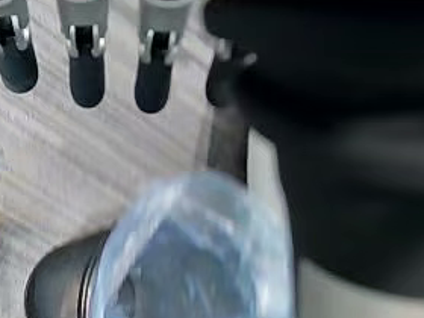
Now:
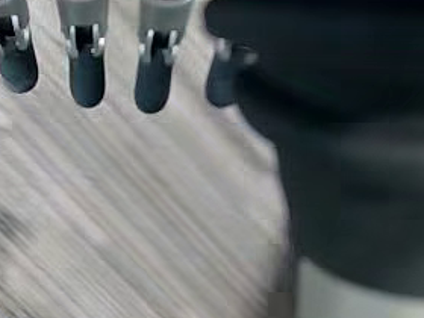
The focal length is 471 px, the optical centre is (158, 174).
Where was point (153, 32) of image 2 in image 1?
on the gripper
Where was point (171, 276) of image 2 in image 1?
[125, 160]
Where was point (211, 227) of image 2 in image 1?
[150, 116]
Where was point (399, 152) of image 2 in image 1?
on the gripper
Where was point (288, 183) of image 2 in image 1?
on the gripper
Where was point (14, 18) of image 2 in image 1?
on the gripper
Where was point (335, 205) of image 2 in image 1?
on the gripper
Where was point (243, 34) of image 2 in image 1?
on the gripper
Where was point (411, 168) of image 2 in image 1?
on the gripper
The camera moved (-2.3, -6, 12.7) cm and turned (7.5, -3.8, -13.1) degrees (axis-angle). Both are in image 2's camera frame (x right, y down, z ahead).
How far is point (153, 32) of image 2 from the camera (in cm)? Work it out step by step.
Match in image 1: it moves with the camera, so can't triangulate
Estimated depth ≈ 15.0 cm
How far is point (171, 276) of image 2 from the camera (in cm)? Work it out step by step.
Match in image 1: (125, 160)
Lens distortion: small
Without the rotation = (125, 160) rotated by (-7.5, 3.8, 13.1) degrees = (153, 218)
Parallax in y = 218 - 276 = -58 px
Pixels from centre = 218 - 174 = 44 px
Depth = (focal length · move down - pixels from centre · move ahead) / parallax = (471 · (-6) - 44 · 12.7) / (-58) = (-2826 - 558.8) / (-58) = -3384.8 / (-58) = 58.4 cm
